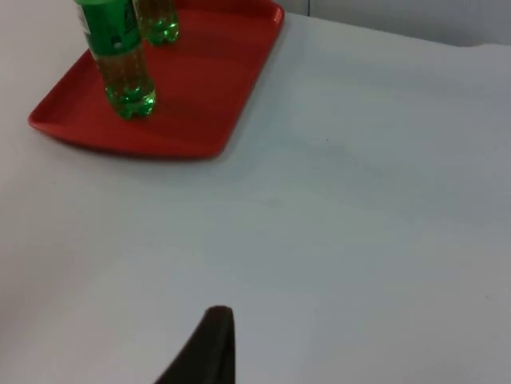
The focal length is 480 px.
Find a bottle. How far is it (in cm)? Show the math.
Pixel: (108, 20)
Edges: (96, 61), (142, 49)
Apparent span = √((142 - 96)² + (61 - 49)²) = 48 px
Physical span ≈ 5.5 cm
Distance from the camera = focal length · physical span / apparent span = 480 · 5.5 / 48 = 55.0 cm
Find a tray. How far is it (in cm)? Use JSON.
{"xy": [204, 75], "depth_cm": 68.5}
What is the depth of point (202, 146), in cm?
58.8
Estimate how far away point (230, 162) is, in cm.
56.9
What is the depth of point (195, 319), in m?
0.436
